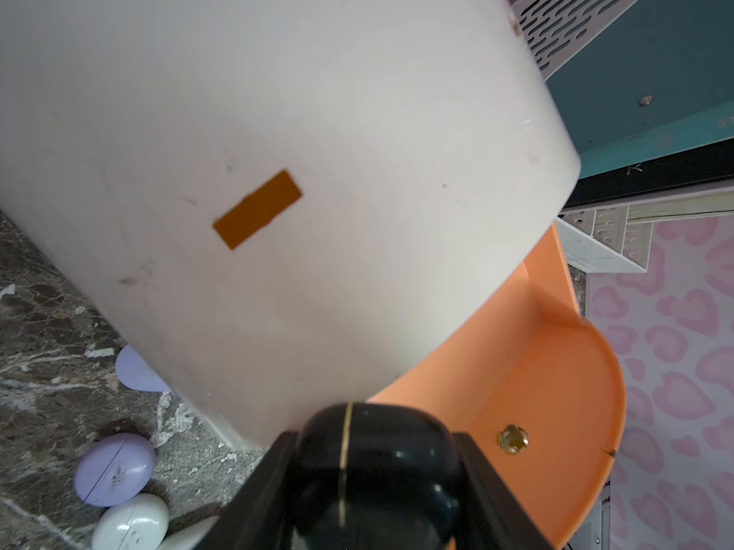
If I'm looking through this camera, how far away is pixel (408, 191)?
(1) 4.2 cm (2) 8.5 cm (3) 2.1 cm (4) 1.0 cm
(2) 8.5 cm

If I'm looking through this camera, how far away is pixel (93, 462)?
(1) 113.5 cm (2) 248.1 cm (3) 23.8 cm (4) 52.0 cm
(3) 23.8 cm

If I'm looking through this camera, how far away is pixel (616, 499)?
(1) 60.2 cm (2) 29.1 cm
(1) 60.2 cm

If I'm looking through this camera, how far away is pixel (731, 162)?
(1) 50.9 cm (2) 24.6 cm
(2) 24.6 cm

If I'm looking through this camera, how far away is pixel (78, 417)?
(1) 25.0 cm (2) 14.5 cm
(1) 25.0 cm

